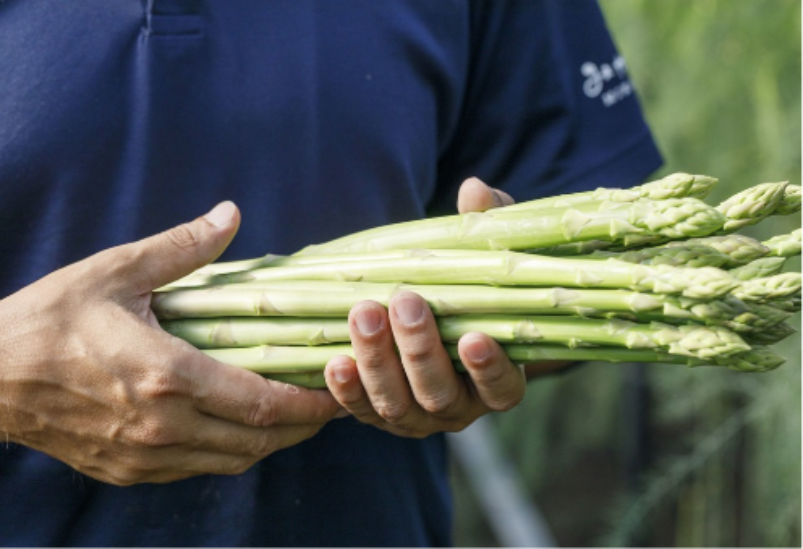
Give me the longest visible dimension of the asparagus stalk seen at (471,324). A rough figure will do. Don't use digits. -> Twenty-four centimetres
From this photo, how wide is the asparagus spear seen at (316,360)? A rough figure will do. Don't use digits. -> One centimetre
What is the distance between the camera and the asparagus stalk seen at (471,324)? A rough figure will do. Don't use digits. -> Fifty-four centimetres
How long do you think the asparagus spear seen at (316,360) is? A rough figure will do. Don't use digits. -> Twenty-five centimetres
